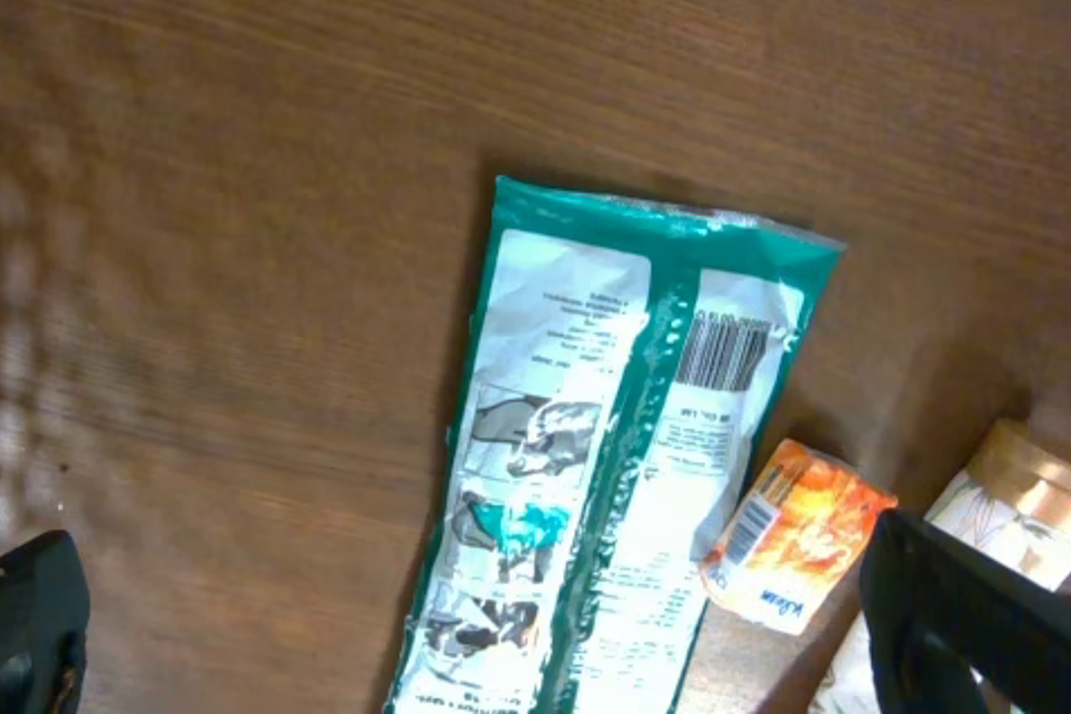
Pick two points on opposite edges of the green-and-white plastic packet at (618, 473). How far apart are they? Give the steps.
True span ≈ 12.7 cm
Edge pixels: (450, 438), (738, 499)
Apparent span = √((738 - 450)² + (499 - 438)²) = 294 px
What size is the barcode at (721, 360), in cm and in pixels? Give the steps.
True span ≈ 3.0 cm
Edge pixels: (715, 388), (732, 317)
Apparent span = √((732 - 715)² + (388 - 317)²) = 73 px
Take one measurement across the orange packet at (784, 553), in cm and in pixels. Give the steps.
True span ≈ 7.7 cm
Edge pixels: (743, 615), (843, 466)
Apparent span = √((843 - 743)² + (615 - 466)²) = 179 px
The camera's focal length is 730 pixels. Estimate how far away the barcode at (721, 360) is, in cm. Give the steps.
Depth = focal length × true span / apparent span = 730 × 3.0 / 73 = 30.0 cm
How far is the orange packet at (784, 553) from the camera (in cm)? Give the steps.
Depth = focal length × true span / apparent span = 730 × 7.7 / 179 = 31.4 cm
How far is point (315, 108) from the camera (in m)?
0.277
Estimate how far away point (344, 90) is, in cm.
27.6
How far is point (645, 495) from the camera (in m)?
0.308
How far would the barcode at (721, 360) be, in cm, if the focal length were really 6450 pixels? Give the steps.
Depth = focal length × true span / apparent span = 6450 × 3.0 / 73 = 265.1 cm
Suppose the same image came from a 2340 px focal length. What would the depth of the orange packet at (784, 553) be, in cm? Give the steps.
Depth = focal length × true span / apparent span = 2340 × 7.7 / 179 = 100.7 cm
